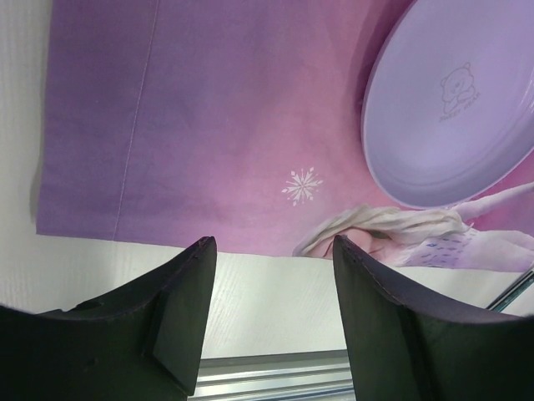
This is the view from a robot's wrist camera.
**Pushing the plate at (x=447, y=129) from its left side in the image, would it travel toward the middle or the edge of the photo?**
the edge

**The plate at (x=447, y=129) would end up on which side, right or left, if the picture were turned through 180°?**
left

